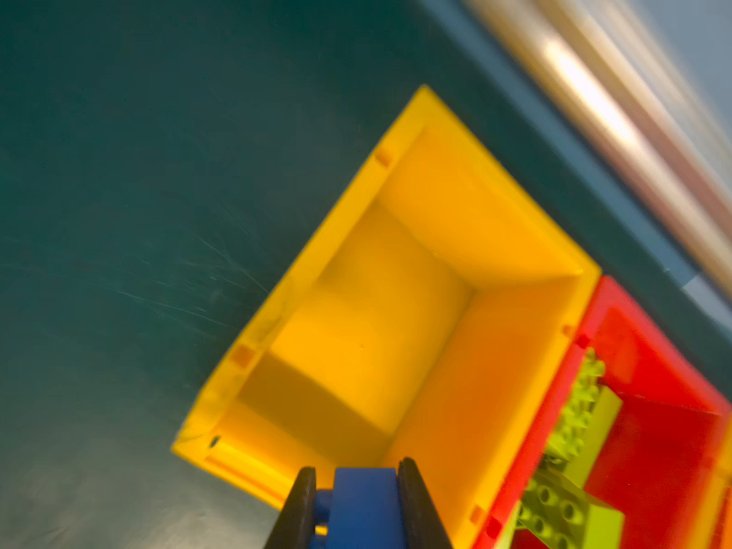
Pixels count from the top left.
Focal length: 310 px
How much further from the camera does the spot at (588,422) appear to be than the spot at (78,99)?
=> From the viewpoint, the spot at (588,422) is farther than the spot at (78,99) by approximately 2.4 cm.
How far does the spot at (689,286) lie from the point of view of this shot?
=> Seen from the camera, the spot at (689,286) lies at a depth of 29.4 cm.
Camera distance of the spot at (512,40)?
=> As far as I can tell, the spot at (512,40) is 16.5 cm from the camera.
